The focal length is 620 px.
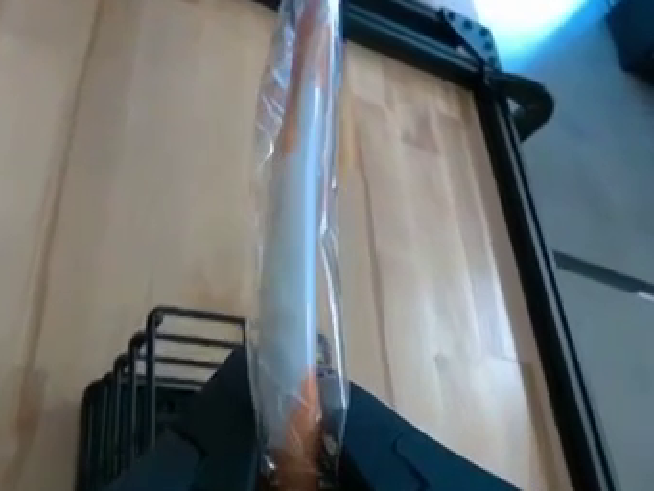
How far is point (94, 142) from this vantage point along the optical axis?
36.3cm

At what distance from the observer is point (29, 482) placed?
0.826 feet

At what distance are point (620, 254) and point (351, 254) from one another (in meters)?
2.119

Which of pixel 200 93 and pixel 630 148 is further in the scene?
pixel 630 148

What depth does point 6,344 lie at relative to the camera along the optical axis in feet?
0.904

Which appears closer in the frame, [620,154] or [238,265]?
[238,265]

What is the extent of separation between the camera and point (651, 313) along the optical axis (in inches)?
87.75

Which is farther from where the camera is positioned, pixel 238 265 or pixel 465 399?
pixel 465 399

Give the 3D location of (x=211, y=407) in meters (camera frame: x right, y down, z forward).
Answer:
(-0.015, 0.021, 0.079)

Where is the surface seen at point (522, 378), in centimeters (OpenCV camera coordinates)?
(13.3, 9.3, 45.6)

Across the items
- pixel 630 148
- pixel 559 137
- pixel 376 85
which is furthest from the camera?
pixel 630 148

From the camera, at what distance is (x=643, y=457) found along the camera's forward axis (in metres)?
1.840

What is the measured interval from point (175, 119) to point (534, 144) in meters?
2.142

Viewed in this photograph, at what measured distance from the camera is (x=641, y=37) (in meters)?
3.062

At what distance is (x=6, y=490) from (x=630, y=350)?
210.6 centimetres

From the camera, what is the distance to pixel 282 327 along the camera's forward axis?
0.311 ft

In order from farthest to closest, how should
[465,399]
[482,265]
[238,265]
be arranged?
[482,265]
[465,399]
[238,265]

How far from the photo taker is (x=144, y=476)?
0.061 metres

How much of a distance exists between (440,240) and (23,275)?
30.2cm

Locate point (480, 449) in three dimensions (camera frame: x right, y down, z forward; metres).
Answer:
(0.094, 0.127, 0.403)

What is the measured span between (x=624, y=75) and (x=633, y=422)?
180.2 centimetres

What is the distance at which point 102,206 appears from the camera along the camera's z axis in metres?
0.343

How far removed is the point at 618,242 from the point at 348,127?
6.849ft
